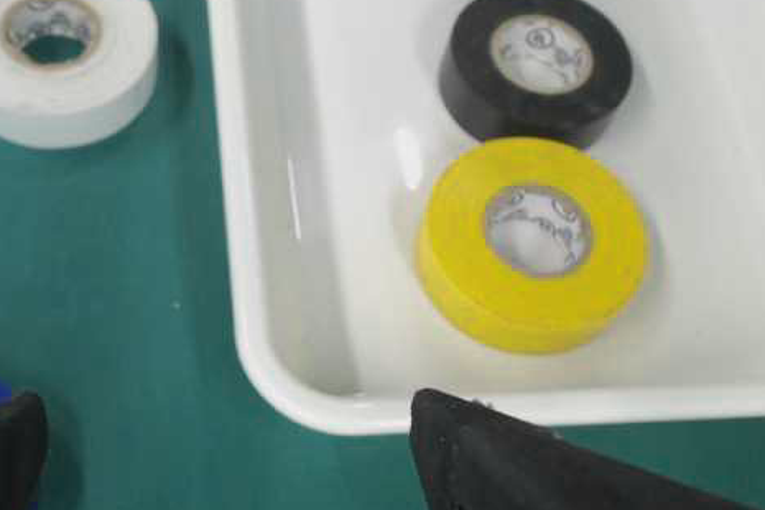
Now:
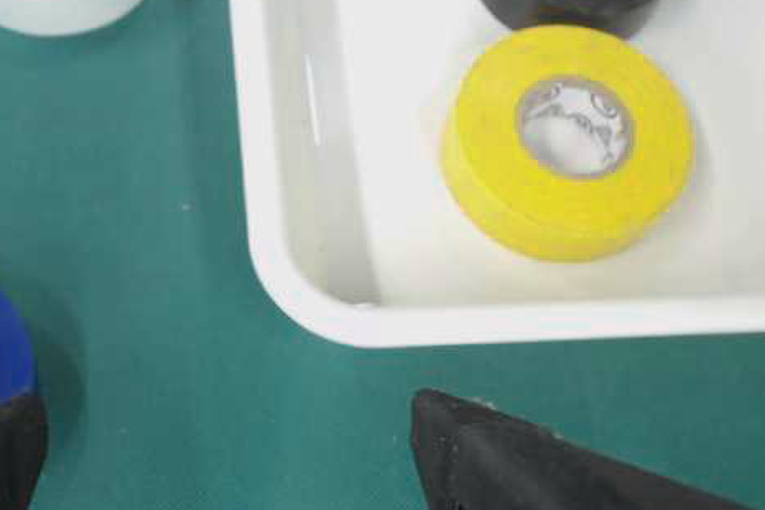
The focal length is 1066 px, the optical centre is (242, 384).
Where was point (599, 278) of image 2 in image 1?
[565, 370]
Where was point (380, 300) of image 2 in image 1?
[360, 391]
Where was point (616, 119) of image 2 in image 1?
[575, 222]
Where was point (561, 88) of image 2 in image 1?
[524, 194]
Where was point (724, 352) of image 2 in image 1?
[684, 438]
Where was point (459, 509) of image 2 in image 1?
on the gripper
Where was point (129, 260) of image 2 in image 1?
[124, 355]
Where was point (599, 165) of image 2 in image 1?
[561, 264]
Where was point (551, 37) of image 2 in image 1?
[514, 148]
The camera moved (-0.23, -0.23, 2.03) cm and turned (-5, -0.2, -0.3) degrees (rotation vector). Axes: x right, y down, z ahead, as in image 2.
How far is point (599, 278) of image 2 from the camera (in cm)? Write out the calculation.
Match in image 1: (565, 370)
Lens distortion: small
With the camera's turn undone = (565, 370) rotated by (5, 0.2, 0.3) degrees = (571, 278)
Shift in x = 571 - 599 = -28 px
Pixels from centre = 571 - 242 = 329 px
Depth = (focal length * move right - pixels from centre * move ahead) / shift = (1066 * (-0.23) - 329 * 2.03) / (-28) = (-245.18 - 667.87) / (-28) = -913.05 / (-28) = 32.6 cm
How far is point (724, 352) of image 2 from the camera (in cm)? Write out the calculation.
Match in image 1: (684, 438)
Lens distortion: small
With the camera's turn undone = (684, 438) rotated by (5, 0.2, 0.3) degrees = (688, 347)
Shift in x = 688 - 724 = -36 px
Pixels from centre = 688 - 242 = 446 px
Depth = (focal length * move right - pixels from centre * move ahead) / shift = (1066 * (-0.23) - 446 * 2.03) / (-36) = (-245.18 - 905.38) / (-36) = -1150.56 / (-36) = 32.0 cm
